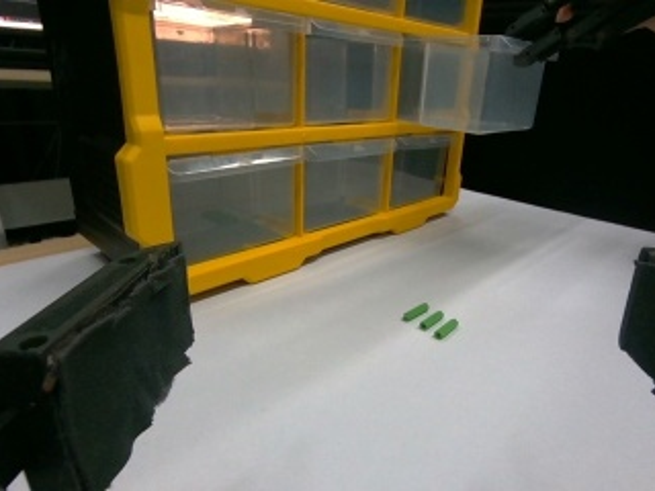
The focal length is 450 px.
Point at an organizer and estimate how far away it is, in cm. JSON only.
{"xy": [248, 154], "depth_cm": 33.1}
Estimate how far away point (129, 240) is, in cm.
29.9
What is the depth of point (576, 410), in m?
0.249
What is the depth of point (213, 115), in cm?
30.9
